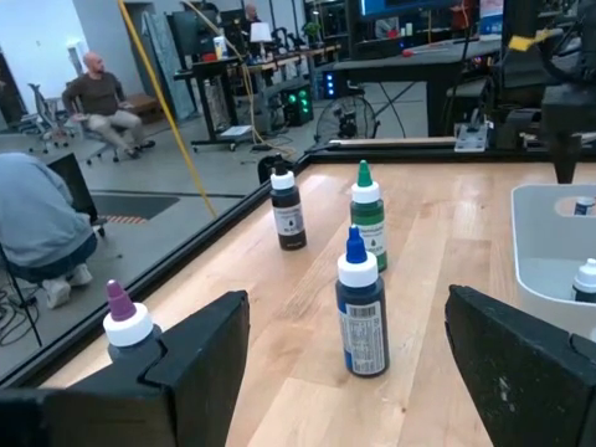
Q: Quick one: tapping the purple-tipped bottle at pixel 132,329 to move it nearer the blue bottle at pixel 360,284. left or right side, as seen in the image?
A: left
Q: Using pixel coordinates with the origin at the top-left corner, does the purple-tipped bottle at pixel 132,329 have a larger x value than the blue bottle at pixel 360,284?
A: no
